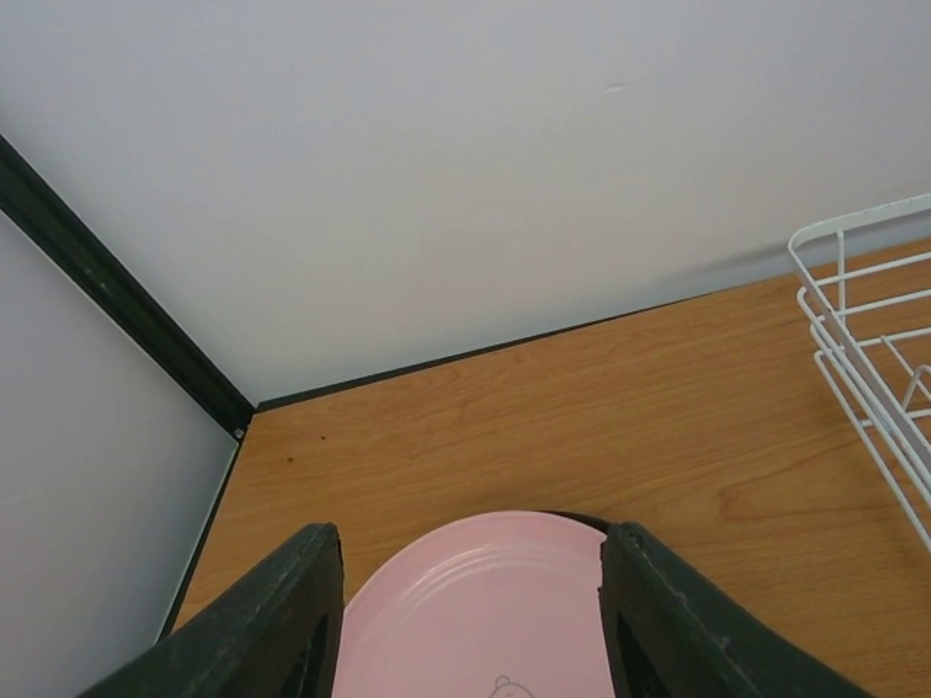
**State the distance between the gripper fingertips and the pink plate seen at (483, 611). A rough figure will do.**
approximately 24cm

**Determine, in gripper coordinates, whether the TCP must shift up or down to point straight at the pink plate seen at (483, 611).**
down

